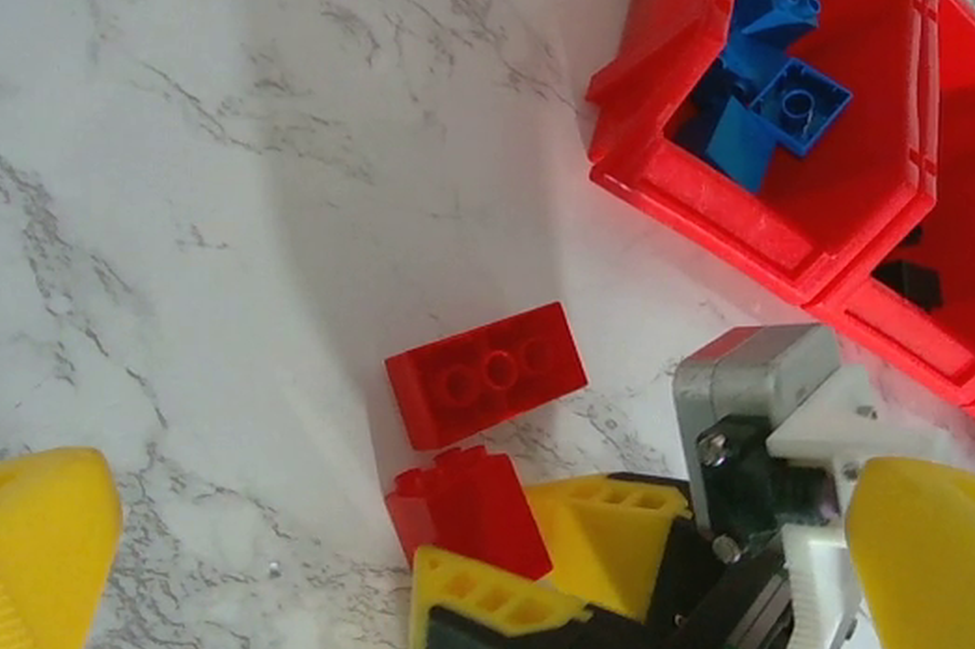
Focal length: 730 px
To guard the blue plastic brick at [778, 6] against a sideways collision with the red lego at [466, 383], on which side of the blue plastic brick at [778, 6] should a bumper go, left or right?
left
If the blue plastic brick at [778, 6] were shoved sideways into the red lego at [466, 383], which side of the blue plastic brick at [778, 6] would take the hit, right or left, as the camera sees it?
left
